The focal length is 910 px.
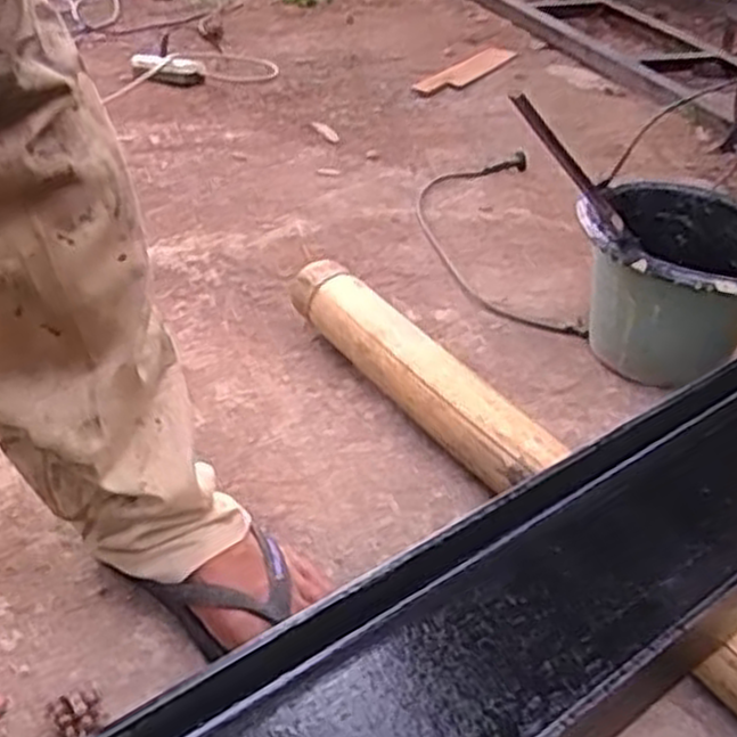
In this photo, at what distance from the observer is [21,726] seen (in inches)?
23.86

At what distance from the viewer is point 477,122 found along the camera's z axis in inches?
70.62

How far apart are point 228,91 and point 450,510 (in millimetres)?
1279

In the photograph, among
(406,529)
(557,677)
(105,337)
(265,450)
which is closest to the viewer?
(557,677)

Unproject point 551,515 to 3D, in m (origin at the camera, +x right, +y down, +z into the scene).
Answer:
(0.135, 0.110, 0.664)

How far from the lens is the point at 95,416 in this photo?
61.7cm

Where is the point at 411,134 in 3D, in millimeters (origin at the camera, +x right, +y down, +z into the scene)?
(79, -423, 1701)

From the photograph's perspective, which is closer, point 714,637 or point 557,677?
point 557,677

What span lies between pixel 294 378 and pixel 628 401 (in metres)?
0.36

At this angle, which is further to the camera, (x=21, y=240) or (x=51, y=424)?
(x=51, y=424)

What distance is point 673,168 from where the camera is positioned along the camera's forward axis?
1.64m

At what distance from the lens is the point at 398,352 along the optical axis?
3.007 feet

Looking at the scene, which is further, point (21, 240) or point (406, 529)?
point (406, 529)

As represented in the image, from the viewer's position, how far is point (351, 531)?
0.80m

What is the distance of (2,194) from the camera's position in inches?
20.74

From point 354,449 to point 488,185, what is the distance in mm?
736

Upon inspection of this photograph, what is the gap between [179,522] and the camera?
65.4cm

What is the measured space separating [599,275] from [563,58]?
4.288ft

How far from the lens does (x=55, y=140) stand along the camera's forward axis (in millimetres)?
541

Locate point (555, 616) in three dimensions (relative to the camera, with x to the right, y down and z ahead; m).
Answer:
(0.123, 0.165, 0.587)

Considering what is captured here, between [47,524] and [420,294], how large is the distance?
0.58m

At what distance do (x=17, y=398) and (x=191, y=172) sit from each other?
0.93 m

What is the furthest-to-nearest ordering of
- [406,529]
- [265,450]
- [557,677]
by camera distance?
1. [265,450]
2. [406,529]
3. [557,677]
